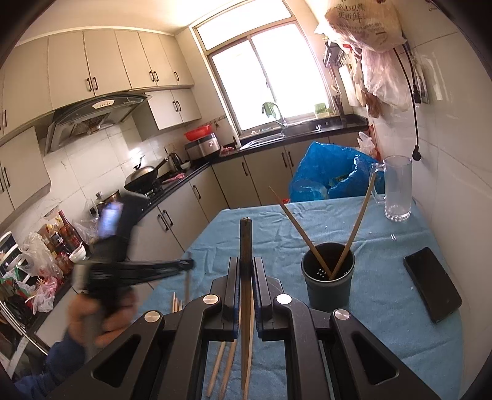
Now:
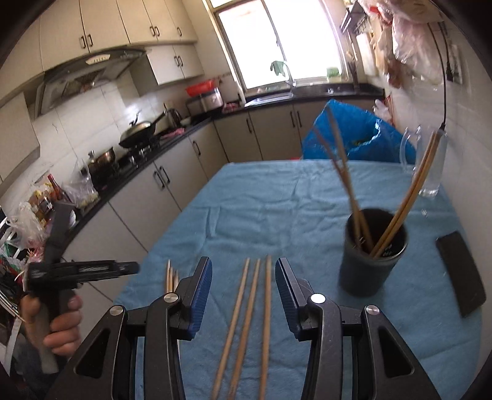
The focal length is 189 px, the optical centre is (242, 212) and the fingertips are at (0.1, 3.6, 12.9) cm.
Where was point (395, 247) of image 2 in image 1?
[346, 268]
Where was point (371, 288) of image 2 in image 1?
[334, 305]
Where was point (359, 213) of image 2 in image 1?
[314, 247]
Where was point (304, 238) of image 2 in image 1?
[283, 270]
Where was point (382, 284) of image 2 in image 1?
[346, 302]
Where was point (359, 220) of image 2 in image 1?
[316, 254]
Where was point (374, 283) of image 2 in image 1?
[336, 301]
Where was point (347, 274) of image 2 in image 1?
[312, 297]
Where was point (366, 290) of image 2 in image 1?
[330, 307]
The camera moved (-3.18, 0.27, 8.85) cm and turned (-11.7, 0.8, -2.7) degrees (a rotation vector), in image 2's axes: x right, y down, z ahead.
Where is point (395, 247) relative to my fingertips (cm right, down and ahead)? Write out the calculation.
In image 1: (346, 268)
Lens distortion: too large to triangulate
Depth by eye ≈ 16.6 cm
Right of the camera ≈ 18.1 cm
Down from the camera ≈ 4.0 cm
From the fingertips = (right, down, depth) - fingertips = (18.1, 4.0, 16.6) - (0.1, 3.6, 12.9) = (18.0, 0.4, 3.7) cm
If I closed now, would that point be between the fingertips? no
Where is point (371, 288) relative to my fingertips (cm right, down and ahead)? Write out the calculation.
In image 1: (334, 305)
Lens distortion: too large to triangulate
Depth by eye ≈ 18.1 cm
Right of the camera ≈ 16.1 cm
Down from the camera ≈ 9.4 cm
From the fingertips = (right, down, depth) - fingertips = (16.1, 9.4, 18.1) - (0.1, 3.6, 12.9) = (16.0, 5.8, 5.2) cm
If I closed now, would that point be between the fingertips? no
